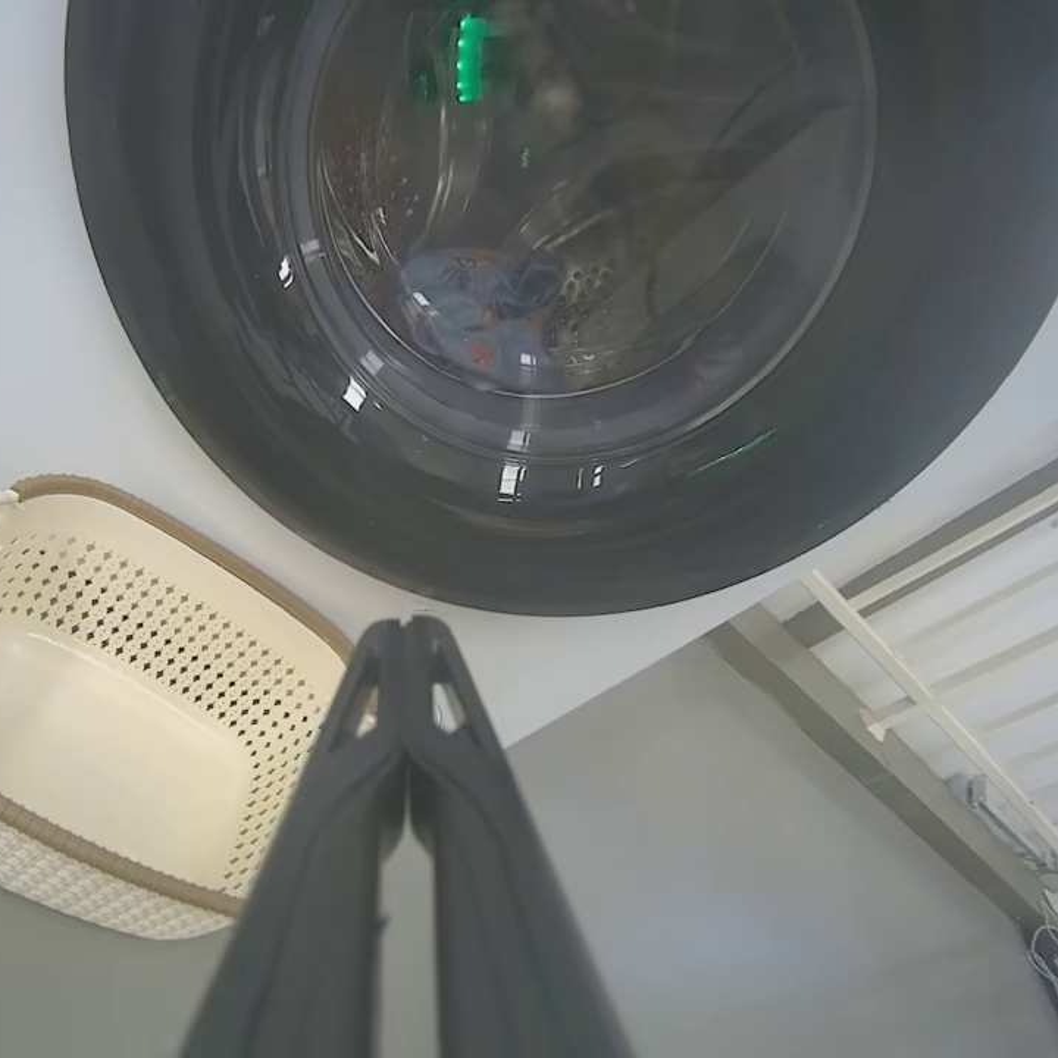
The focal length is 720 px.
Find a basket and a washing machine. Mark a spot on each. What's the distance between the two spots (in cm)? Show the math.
Basket: at (102, 673), depth ≈ 54.6 cm
Washing machine: at (689, 218), depth ≈ 40.1 cm
Gap across the image ≈ 49.1 cm
Depth gap = 54.6 − 40.1 = 14.5 cm
Total distance = √(gap across the image² + depth gap²) = √(49.1² + 14.5²) = 51.2 cm
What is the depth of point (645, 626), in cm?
51.8
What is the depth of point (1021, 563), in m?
1.334
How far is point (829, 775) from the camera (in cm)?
148.3
